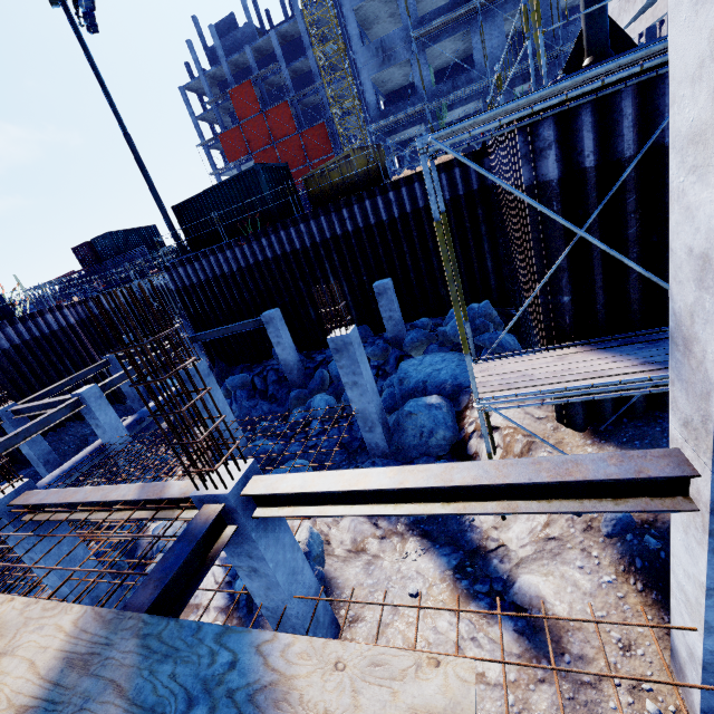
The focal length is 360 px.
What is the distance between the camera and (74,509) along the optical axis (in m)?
5.47

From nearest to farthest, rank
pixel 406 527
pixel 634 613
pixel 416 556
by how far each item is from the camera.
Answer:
pixel 634 613, pixel 416 556, pixel 406 527

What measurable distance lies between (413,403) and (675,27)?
7.97 meters

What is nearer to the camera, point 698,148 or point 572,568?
point 698,148

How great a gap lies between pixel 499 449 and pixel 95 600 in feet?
29.0

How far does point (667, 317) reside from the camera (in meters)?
6.10

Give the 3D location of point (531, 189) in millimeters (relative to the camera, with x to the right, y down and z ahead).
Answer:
(2946, -2833, 6023)

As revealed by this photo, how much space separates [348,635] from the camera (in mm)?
5785

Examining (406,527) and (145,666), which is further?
(406,527)

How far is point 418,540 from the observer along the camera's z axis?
751 centimetres

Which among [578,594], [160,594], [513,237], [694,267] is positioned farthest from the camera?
[513,237]

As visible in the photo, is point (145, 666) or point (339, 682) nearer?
point (339, 682)

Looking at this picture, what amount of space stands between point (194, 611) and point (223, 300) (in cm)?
1359

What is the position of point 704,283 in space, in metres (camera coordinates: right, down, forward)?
(2.16, -0.45, 2.22)

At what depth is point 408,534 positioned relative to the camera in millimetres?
7738

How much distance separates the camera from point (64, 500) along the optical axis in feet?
18.4

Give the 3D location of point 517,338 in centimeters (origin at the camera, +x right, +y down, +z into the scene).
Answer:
(552, -63, 1230)

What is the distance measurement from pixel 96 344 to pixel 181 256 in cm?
1368

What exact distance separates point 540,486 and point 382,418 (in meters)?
6.37

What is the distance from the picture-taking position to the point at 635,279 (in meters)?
5.98

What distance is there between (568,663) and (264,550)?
4187mm

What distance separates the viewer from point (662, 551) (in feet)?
16.5

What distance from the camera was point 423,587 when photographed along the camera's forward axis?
6.38m
